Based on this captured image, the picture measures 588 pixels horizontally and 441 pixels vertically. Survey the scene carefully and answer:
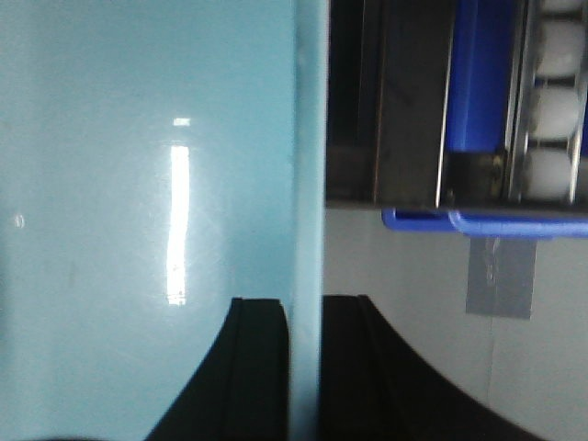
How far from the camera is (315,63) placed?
0.351 feet

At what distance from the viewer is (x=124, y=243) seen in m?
0.183

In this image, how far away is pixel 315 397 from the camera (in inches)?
3.07

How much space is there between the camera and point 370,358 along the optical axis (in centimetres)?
8.6

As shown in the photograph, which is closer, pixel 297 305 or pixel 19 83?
pixel 297 305

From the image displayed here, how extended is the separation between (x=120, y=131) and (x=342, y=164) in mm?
147

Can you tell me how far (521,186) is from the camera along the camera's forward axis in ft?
0.892

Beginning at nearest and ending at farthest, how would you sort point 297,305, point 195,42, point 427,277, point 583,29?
point 297,305
point 195,42
point 583,29
point 427,277

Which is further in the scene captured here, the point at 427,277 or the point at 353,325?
the point at 427,277

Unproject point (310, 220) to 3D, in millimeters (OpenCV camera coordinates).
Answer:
(4, 4, 107)

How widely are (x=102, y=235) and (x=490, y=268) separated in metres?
1.006

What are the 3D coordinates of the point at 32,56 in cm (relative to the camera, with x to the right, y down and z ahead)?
(-10.7, -6.0, 18.5)

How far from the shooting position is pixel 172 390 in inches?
7.61

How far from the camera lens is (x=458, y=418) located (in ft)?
0.221

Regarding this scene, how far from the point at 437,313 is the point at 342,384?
1011mm

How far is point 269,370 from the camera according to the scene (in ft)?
0.266

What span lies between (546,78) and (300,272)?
243 mm

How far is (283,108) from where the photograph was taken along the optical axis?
0.189m

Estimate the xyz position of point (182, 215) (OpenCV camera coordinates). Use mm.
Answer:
(-45, 4, 182)

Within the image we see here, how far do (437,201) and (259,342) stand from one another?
8.20 inches

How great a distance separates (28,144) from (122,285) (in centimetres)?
6.7

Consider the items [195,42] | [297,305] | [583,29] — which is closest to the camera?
[297,305]

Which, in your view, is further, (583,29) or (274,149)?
(583,29)
